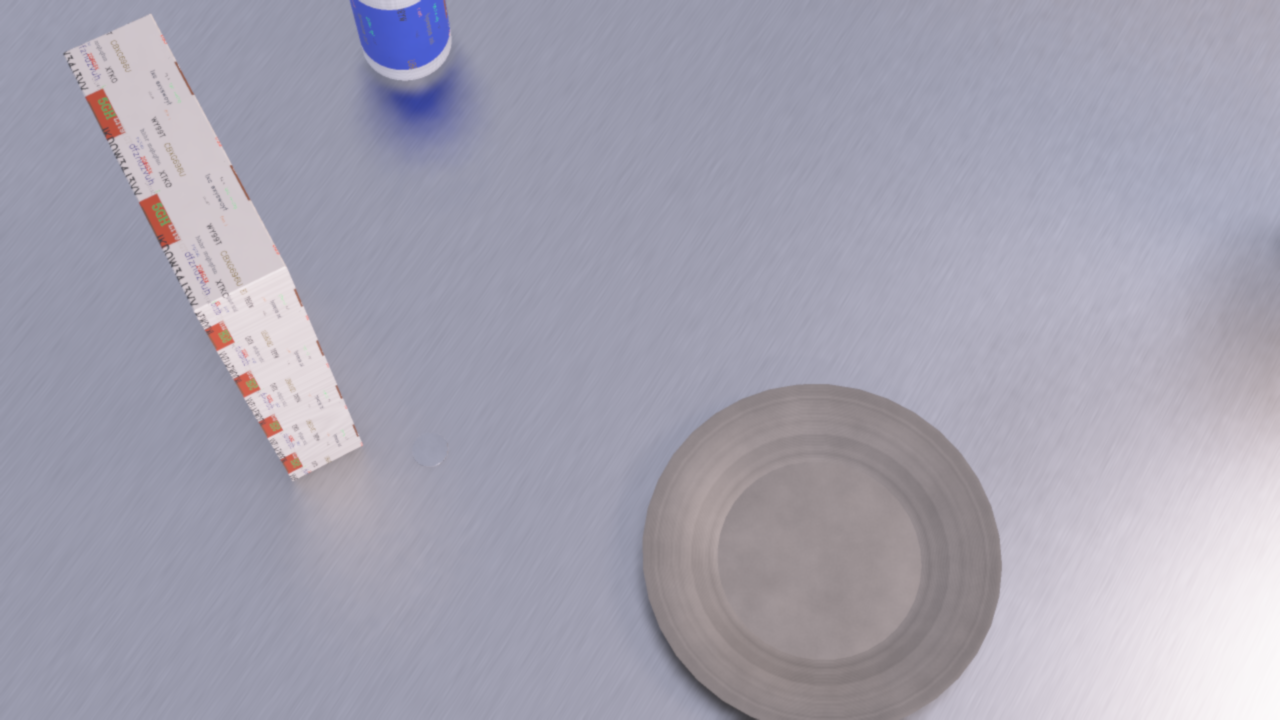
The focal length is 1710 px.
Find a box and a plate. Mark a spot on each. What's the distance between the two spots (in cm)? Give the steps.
Box: at (215, 242), depth ~ 92.4 cm
Plate: at (822, 556), depth ~ 116.8 cm
Gap in the image plane ~ 40.5 cm
Depth gap = 116.8 - 92.4 = 24.4 cm
Distance = sqrt(gap in the image plane**2 + depth gap**2) = sqrt(40.5**2 + 24.4**2) = 47.3 cm
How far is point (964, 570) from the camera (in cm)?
115.6
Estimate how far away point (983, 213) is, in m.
1.270
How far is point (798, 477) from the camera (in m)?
1.189
